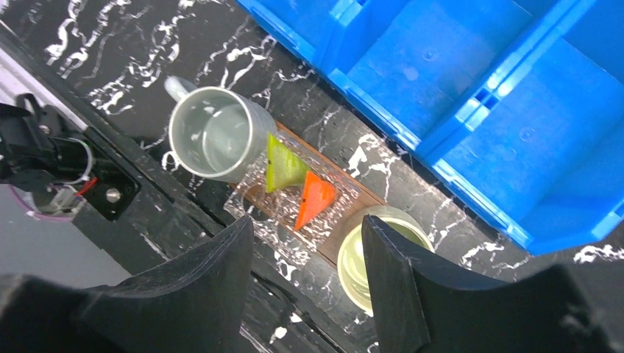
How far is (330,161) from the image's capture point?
0.407 m

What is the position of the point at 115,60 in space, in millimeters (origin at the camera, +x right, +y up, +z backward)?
(-287, 174, -461)

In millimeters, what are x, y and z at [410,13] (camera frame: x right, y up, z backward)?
(123, 210, -400)

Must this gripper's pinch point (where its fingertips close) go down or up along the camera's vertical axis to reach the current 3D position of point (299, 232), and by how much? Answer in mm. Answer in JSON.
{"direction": "down", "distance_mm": 33}

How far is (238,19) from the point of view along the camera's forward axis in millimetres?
435

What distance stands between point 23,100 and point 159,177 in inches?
7.75

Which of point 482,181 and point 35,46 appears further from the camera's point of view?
point 35,46

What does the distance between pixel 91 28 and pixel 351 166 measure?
43.4cm

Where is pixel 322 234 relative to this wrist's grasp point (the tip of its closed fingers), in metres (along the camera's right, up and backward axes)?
(0.017, -0.034, -0.156)

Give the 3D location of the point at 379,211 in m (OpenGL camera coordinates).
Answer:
(0.066, -0.031, -0.318)

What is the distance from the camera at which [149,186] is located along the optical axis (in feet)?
1.493

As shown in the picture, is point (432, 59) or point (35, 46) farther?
point (35, 46)

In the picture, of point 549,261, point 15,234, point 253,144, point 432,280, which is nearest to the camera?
point 432,280

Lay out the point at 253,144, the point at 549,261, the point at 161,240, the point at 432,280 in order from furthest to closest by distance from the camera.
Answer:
1. the point at 161,240
2. the point at 549,261
3. the point at 253,144
4. the point at 432,280

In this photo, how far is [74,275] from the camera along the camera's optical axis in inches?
18.27

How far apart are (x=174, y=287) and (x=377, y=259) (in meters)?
0.070

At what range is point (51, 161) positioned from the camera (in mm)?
381

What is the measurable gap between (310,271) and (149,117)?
1.023ft

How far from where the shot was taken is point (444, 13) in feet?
1.293

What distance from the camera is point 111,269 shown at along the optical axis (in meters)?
0.456

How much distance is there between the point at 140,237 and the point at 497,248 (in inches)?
18.62

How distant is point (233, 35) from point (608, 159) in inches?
18.26

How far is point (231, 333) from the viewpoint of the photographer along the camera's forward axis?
105 mm

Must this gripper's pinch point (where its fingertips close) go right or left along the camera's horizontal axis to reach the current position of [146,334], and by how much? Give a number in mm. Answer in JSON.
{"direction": "left", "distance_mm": 22}

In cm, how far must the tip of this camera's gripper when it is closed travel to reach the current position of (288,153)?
13.8

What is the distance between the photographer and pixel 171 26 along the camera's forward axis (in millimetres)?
449

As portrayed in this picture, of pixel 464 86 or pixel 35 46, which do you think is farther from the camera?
pixel 35 46
